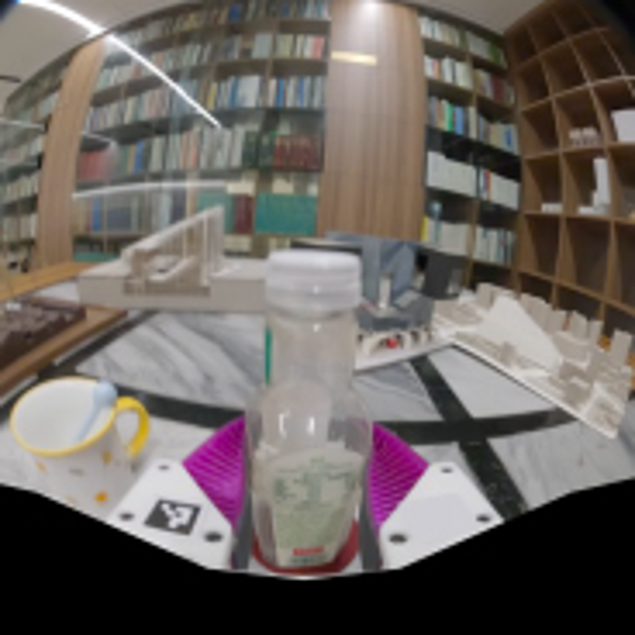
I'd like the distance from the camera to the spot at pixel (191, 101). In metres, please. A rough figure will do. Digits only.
1.74
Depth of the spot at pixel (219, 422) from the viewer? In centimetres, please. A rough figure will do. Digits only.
32
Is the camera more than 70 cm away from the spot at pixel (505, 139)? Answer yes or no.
yes
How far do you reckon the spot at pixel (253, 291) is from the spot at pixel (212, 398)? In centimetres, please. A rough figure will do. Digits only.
37
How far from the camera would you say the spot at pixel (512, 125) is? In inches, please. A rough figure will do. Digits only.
70
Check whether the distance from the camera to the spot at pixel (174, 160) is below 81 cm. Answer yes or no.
no
